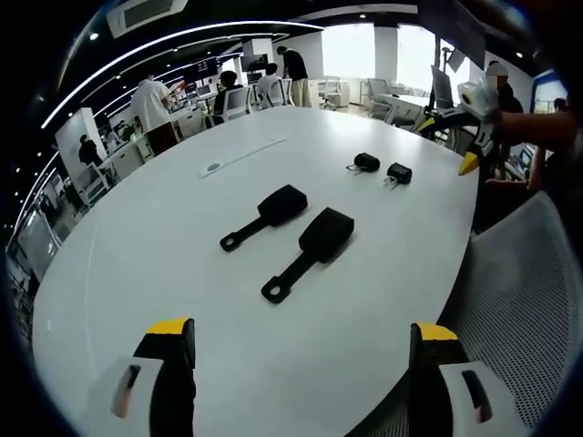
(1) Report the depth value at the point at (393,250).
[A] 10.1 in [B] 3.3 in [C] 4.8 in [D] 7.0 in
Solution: [A] 10.1 in
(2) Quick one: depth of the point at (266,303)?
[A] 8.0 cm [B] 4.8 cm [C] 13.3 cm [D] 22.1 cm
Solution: [D] 22.1 cm
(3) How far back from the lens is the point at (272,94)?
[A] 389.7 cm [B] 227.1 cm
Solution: [B] 227.1 cm
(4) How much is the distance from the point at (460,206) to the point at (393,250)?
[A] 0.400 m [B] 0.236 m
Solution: [B] 0.236 m
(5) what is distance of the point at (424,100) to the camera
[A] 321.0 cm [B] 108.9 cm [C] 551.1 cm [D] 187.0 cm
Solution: [D] 187.0 cm
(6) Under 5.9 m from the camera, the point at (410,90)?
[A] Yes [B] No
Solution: [A] Yes
